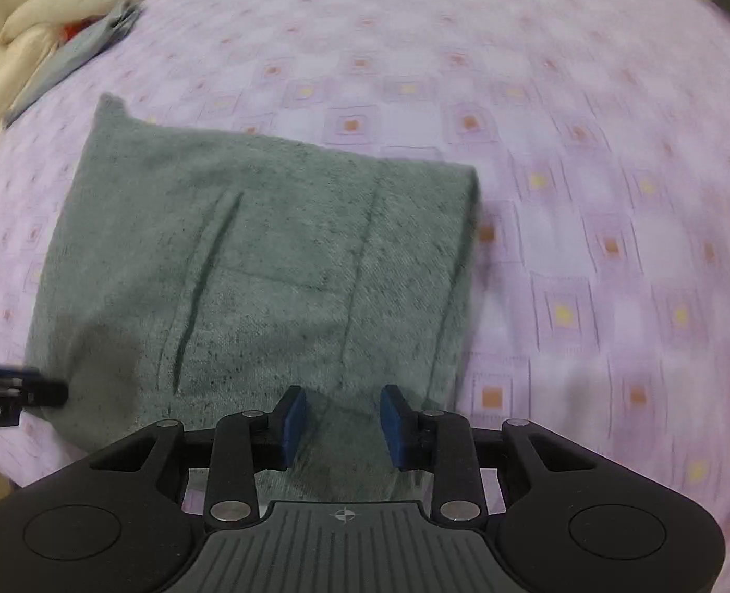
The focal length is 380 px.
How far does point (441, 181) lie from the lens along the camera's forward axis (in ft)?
0.61

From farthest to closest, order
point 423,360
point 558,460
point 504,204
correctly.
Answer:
point 504,204
point 423,360
point 558,460

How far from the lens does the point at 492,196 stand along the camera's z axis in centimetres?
20.5

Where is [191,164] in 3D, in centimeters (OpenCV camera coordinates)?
(-10.7, -8.3, 21.3)

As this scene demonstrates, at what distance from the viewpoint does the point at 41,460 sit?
0.570 ft

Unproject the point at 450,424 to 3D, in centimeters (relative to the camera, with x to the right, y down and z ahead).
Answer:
(2.1, 3.1, 9.0)

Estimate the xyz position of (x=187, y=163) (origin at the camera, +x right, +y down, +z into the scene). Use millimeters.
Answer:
(-110, -84, 214)

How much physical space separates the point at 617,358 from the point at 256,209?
0.20 metres

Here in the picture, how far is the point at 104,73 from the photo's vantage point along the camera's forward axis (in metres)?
0.40

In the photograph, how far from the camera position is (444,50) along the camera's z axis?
0.28m

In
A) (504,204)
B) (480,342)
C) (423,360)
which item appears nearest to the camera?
(423,360)

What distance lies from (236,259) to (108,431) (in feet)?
0.34

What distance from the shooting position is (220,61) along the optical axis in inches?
13.04

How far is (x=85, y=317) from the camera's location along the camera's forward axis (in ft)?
0.56

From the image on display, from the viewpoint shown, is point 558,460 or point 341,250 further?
point 341,250

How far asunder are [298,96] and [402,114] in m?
0.09

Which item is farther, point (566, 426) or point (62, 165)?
point (62, 165)

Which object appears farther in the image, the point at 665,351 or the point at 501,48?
the point at 501,48

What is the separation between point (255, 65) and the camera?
1.027 ft

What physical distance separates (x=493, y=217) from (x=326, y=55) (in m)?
0.23

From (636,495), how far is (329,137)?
0.26m

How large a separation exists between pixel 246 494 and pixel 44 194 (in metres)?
0.43

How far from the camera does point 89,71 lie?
1.384 feet
